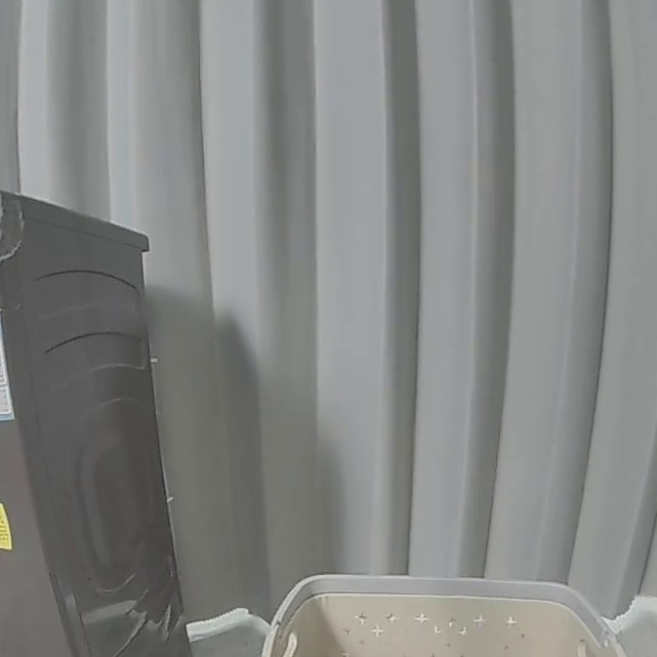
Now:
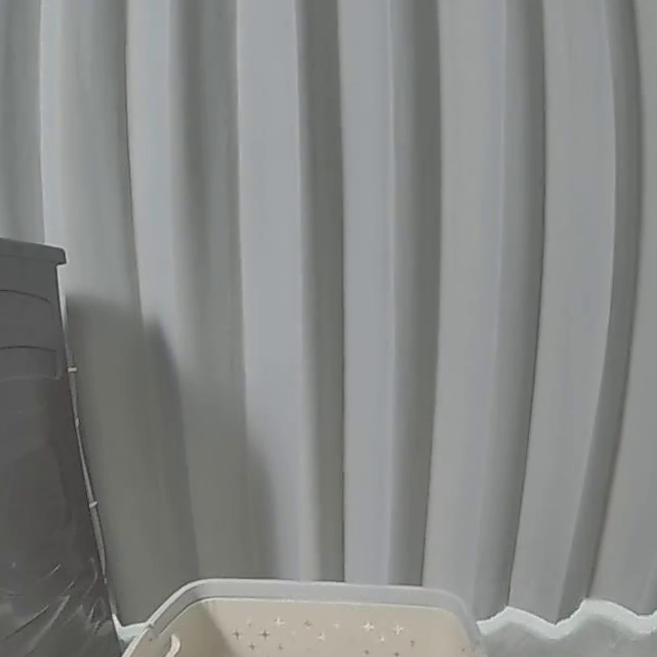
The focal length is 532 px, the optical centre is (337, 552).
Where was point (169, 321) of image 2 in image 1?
[247, 315]
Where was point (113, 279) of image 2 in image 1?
[185, 271]
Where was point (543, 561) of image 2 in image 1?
[601, 558]
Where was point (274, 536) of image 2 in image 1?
[342, 535]
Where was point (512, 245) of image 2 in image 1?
[586, 252]
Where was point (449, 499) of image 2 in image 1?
[516, 498]
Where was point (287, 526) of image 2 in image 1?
[357, 524]
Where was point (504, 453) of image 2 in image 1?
[571, 453]
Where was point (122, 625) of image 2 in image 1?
[191, 625]
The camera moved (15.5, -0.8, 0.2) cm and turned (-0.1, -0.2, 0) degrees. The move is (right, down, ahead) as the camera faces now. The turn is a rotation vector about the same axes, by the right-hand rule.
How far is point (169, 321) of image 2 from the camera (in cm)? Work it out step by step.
Match in image 1: (247, 315)
Lens distortion: too large to triangulate
Estimated depth: about 94.9 cm
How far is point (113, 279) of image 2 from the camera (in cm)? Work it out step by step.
Match in image 1: (185, 271)
Lens distortion: too large to triangulate
Estimated depth: about 94.6 cm
